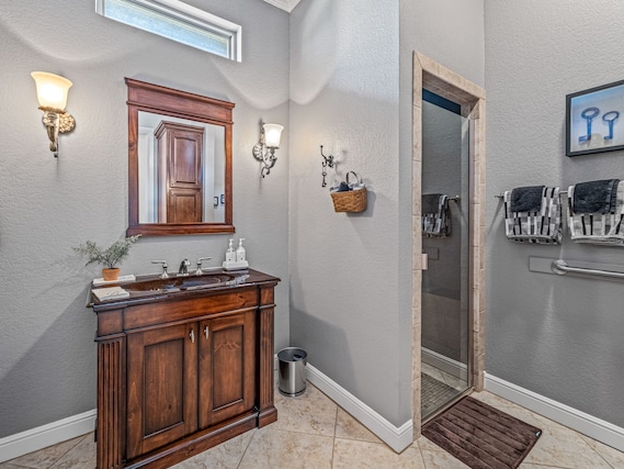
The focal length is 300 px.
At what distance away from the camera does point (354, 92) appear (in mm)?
2017

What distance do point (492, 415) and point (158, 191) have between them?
269 centimetres

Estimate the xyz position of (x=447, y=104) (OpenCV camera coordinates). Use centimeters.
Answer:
(102, -97, 232)

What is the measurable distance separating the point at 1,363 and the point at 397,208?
2319 millimetres

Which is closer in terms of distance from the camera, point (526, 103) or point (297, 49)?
point (526, 103)

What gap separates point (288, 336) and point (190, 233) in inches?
49.5

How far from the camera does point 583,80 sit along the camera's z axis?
1867mm

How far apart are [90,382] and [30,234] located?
3.15 ft

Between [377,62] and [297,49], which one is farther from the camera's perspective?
[297,49]

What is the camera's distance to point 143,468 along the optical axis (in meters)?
1.53

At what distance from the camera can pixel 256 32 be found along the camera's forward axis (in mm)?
2476

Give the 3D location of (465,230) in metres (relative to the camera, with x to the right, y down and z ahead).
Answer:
(1.18, -0.03, 2.37)

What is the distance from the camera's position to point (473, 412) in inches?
82.1

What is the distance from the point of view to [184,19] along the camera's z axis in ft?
7.42

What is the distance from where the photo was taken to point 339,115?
2.16 m

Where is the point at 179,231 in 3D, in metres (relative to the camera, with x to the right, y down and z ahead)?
(-0.93, -0.02, 2.12)

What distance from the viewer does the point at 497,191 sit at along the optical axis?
89.6 inches

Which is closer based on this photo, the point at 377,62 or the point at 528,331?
the point at 377,62

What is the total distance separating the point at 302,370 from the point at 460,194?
71.0 inches

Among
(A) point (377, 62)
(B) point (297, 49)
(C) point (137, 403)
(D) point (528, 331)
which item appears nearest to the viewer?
(C) point (137, 403)

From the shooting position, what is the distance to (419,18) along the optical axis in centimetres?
181

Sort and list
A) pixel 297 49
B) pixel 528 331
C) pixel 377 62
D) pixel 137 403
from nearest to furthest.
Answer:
pixel 137 403 → pixel 377 62 → pixel 528 331 → pixel 297 49

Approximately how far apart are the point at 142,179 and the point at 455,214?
228 cm
